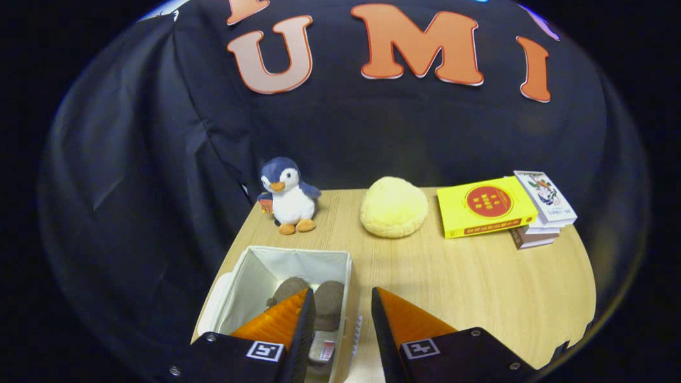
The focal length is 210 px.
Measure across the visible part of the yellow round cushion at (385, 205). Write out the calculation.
True size: about 15.9 cm
Edge pixels: (364, 195), (422, 224)
Size in pixels = sqrt((422 - 364)^2 + (224 - 195)^2) = 65 px
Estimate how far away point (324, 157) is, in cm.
74.4
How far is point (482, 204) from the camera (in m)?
0.474
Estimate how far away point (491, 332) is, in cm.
27.0
